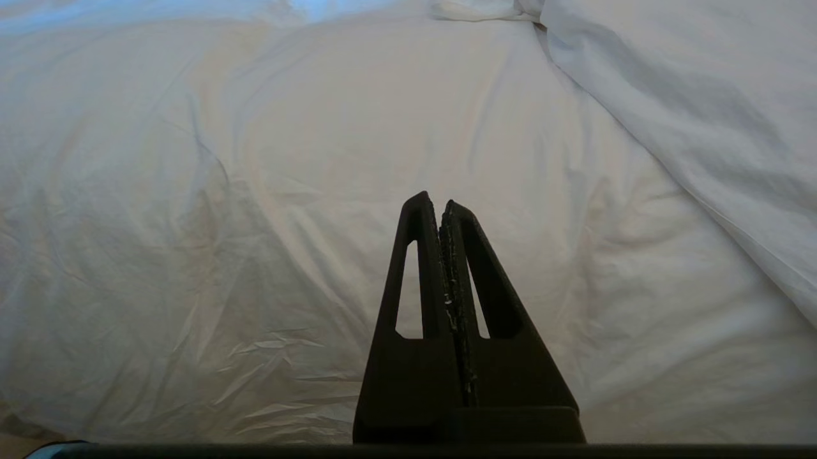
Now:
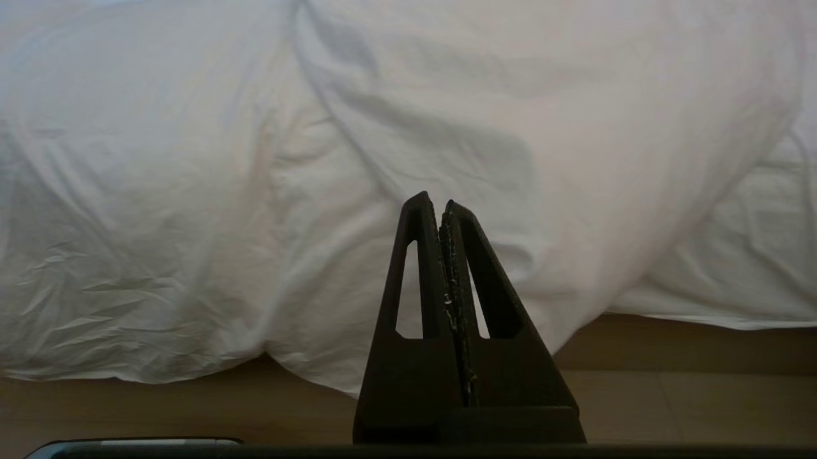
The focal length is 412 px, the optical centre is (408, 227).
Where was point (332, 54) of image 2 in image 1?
[676, 108]
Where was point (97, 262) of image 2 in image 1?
[334, 353]
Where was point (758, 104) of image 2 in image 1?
out of view
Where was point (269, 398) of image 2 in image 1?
out of view
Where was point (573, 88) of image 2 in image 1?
out of view
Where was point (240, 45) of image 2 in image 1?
[508, 84]
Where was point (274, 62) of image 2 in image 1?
[572, 110]
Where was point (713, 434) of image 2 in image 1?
out of view
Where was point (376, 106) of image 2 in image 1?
[779, 186]
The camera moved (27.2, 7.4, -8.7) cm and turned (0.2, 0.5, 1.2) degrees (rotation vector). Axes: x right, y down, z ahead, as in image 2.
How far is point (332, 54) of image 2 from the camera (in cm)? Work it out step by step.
Same point in image 1: (676, 108)
Lens distortion: small
With the camera's turn undone = (676, 108) rotated by (-0.2, -0.5, -1.2) degrees = (668, 105)
Disparity in x = 668 - 332 = 336 px
Pixels from centre = 668 - 408 = 260 px
Depth = (focal length * move right - pixels from centre * move ahead) / disparity = (412 * 27.2 - 260 * (-8.7)) / 336 = (11206.4 - (-2262)) / 336 = 13468.4 / 336 = 40.1 cm
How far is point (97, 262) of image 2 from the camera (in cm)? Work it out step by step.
Same point in image 1: (334, 353)
Lens distortion: small
With the camera's turn undone = (334, 353) rotated by (-0.2, -0.5, -1.2) degrees = (333, 356)
Disparity in x = 333 - 97 = 236 px
Pixels from centre = 333 - 408 = -75 px
Depth = (focal length * move right - pixels from centre * move ahead) / disparity = (412 * 27.2 - (-75) * (-8.7)) / 236 = (11206.4 - 652.5) / 236 = 10553.9 / 236 = 44.7 cm
